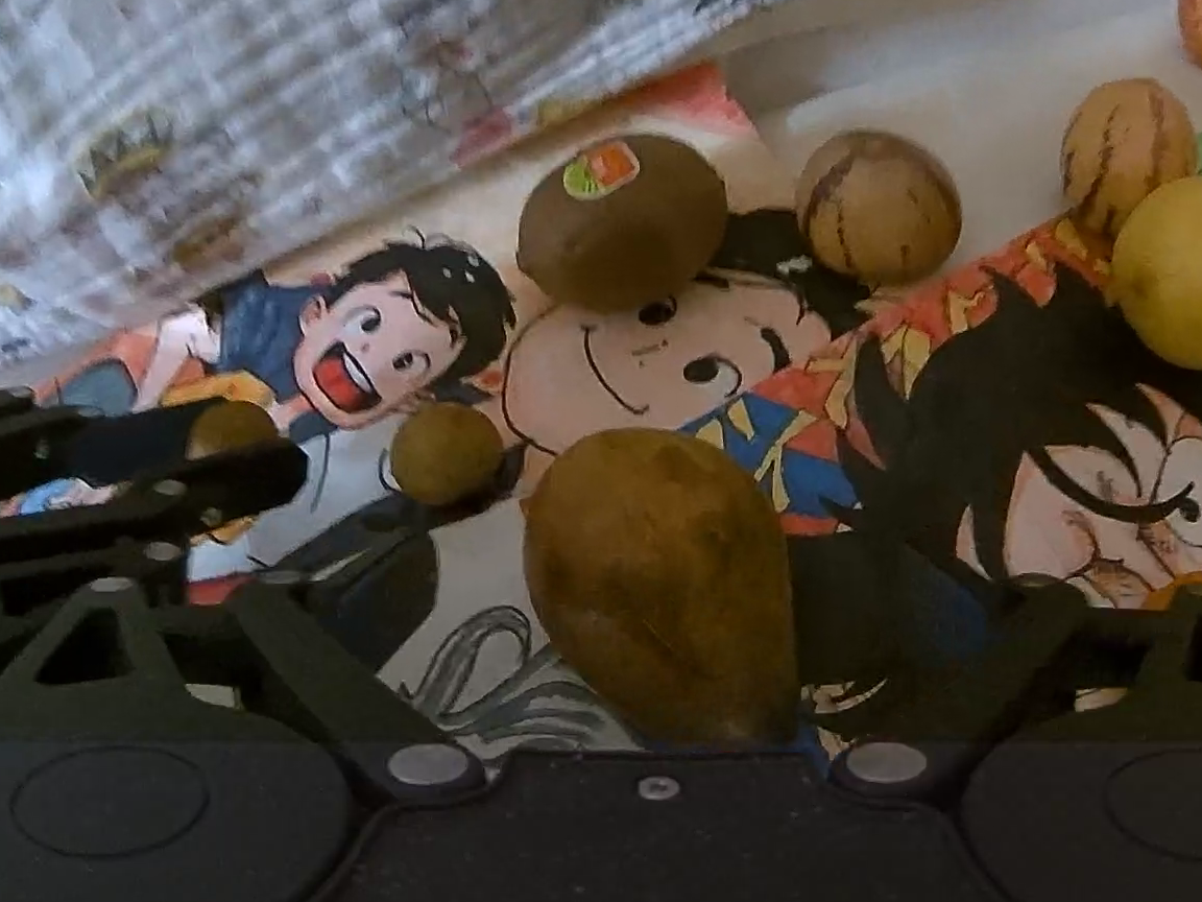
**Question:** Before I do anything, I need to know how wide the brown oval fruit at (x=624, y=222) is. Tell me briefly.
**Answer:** 2.4 in

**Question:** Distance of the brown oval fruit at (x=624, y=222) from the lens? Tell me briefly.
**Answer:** 8.4 in, roughly.

